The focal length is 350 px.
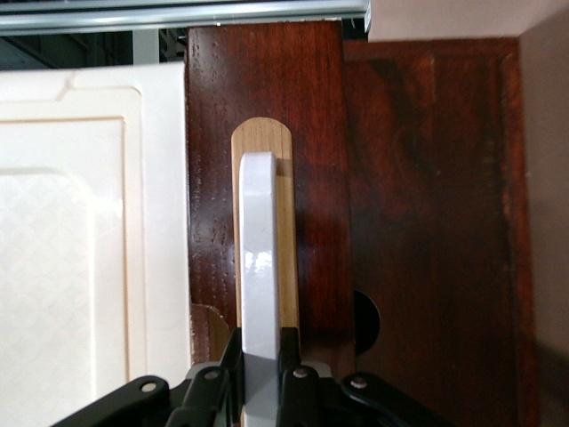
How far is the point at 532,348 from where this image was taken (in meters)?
0.197

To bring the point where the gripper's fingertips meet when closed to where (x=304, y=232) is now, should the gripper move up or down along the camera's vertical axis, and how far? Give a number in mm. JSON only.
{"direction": "up", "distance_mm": 46}

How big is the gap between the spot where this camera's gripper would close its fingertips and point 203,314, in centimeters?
3.5

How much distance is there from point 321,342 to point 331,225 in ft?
0.182

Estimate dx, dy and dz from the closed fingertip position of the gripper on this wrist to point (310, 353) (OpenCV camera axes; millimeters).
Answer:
(23, 12, 1)

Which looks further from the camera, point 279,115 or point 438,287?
point 438,287

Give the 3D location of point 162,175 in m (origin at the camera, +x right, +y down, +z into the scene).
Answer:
(-0.079, -0.027, 0.216)

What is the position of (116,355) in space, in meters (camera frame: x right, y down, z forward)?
(-0.109, 0.087, 0.218)

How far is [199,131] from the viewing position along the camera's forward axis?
17.1 cm

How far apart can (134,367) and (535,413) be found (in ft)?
0.788

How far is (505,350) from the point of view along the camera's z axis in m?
0.199

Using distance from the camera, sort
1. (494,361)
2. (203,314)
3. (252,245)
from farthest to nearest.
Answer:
(494,361) → (203,314) → (252,245)

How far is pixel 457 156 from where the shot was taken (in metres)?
0.201

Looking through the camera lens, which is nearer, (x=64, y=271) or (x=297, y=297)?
(x=297, y=297)

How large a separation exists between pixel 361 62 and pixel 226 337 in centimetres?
17.4

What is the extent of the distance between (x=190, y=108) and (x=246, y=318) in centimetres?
10.6

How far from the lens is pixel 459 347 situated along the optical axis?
0.657ft

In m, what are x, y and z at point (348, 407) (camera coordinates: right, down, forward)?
(0.018, 0.057, 0.104)

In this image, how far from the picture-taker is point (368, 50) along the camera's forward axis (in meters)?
0.205

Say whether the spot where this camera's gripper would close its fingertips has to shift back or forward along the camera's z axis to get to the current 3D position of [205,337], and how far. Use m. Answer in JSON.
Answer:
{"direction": "forward", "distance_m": 0.019}

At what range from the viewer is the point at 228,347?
137mm

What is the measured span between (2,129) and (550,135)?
32.6 centimetres

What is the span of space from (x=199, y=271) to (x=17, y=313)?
0.146 metres

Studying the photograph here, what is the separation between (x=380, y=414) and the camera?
9.5 cm

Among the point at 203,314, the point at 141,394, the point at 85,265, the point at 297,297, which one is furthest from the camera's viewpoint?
the point at 85,265

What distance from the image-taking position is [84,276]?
0.220 m

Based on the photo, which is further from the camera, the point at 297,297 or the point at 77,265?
the point at 77,265
